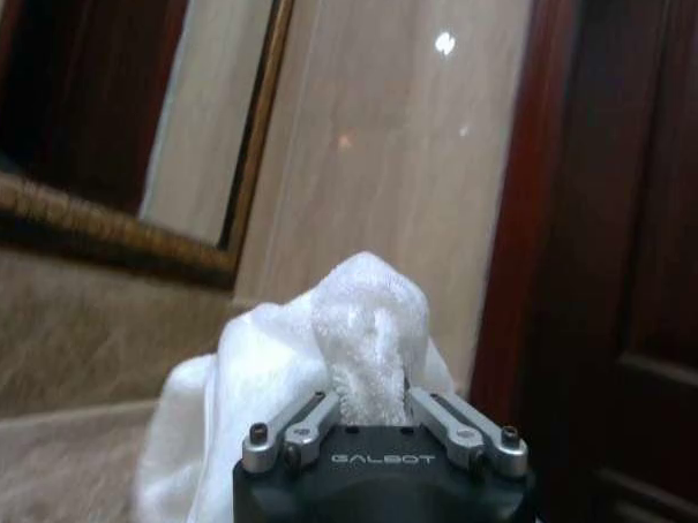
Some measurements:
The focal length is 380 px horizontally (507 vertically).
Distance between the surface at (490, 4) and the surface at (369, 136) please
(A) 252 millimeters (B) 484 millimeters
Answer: A
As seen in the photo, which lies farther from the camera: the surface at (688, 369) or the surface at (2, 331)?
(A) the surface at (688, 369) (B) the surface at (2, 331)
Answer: A
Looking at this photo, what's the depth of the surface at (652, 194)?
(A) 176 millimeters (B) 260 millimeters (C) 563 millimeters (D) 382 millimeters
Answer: C
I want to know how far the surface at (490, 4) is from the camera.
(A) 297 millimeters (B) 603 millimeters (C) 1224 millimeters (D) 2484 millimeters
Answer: B
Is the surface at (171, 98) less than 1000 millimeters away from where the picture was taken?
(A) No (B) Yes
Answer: B
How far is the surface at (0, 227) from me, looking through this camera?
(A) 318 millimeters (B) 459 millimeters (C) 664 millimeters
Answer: A
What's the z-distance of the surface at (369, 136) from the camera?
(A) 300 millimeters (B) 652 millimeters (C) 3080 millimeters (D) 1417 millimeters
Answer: B
